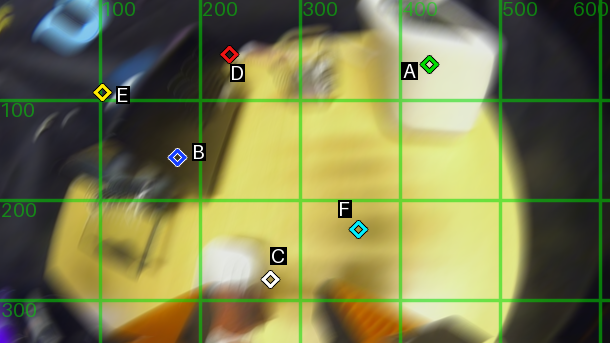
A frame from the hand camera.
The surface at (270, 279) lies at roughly 10.1 inches from the camera.
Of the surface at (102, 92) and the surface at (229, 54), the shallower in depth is the surface at (102, 92).
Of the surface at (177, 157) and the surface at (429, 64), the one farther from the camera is the surface at (177, 157).
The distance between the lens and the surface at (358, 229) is 10.3 inches.
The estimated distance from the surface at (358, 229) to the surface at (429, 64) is 8.5 inches.
